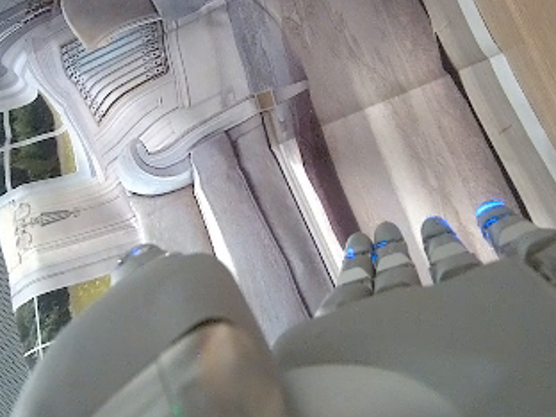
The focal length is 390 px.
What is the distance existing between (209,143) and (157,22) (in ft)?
0.724

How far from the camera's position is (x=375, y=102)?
18.68 inches

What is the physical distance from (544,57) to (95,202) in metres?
0.687

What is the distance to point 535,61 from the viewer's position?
1.221ft

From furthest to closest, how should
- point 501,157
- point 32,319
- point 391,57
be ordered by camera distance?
point 32,319
point 391,57
point 501,157

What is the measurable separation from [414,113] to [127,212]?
499mm

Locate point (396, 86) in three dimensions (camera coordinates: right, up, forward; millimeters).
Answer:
(145, 138, 472)

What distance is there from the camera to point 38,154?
755 millimetres

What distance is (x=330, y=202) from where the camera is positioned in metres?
0.476

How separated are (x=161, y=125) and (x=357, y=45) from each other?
29.2cm

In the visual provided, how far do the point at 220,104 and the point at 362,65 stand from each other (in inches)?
7.67

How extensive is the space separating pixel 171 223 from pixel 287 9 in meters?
0.343

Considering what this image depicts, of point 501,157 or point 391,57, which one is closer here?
point 501,157

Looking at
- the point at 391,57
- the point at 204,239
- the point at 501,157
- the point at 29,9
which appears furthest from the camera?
the point at 29,9

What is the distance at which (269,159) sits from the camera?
1.656 feet

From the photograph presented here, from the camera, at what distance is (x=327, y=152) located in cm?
47.8

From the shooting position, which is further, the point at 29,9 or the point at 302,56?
the point at 29,9

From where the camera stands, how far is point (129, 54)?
60.6 cm

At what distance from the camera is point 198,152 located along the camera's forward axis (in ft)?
1.792

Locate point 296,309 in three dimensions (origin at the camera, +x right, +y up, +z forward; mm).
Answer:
(26, -124, 538)

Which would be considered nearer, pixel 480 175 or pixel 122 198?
pixel 480 175

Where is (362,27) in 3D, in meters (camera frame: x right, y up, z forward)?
(0.111, 0.217, 0.501)

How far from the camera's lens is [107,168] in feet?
2.275
